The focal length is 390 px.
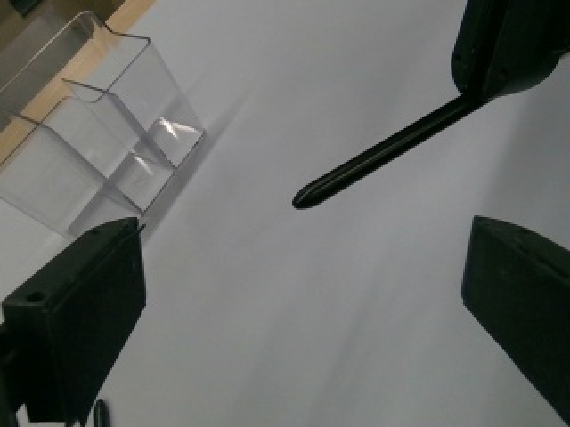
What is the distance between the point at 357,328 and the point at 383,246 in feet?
0.16

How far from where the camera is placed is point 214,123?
12.22 inches

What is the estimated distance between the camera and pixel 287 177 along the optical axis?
26.4cm

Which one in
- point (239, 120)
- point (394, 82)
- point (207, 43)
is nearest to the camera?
point (394, 82)

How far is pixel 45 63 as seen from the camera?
23.9 cm

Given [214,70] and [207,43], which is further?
[207,43]

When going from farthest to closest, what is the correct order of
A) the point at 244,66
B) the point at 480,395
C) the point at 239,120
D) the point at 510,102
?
the point at 244,66, the point at 239,120, the point at 510,102, the point at 480,395

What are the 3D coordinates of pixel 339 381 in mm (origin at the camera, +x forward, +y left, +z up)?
(192, -27, -83)

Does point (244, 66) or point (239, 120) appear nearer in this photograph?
point (239, 120)

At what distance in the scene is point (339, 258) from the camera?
0.737ft

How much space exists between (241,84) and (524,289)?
0.29m

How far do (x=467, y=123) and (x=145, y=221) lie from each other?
22.7 cm

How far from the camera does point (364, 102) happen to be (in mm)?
281

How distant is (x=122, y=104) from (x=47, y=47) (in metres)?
0.07

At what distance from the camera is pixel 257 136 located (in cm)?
29.1

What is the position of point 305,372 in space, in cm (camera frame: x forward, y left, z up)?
(19.7, -1.0, -8.1)

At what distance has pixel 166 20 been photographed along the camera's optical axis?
41.5 cm

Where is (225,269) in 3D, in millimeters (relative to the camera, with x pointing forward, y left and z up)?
(239, 37, -35)

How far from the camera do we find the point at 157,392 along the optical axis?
21.1cm

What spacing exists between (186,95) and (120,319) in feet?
0.95

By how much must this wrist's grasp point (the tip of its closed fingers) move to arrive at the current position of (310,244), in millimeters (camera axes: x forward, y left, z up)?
(120, -12, -11)

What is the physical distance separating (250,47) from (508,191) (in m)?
0.25

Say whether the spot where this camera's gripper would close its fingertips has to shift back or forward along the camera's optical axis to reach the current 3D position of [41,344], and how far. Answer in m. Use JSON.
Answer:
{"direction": "back", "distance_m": 0.054}

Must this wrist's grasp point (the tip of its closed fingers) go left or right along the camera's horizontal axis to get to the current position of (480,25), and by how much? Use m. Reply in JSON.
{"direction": "right", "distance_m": 0.060}

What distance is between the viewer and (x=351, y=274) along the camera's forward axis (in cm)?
21.8

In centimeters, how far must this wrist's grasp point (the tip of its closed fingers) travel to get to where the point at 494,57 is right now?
8.7
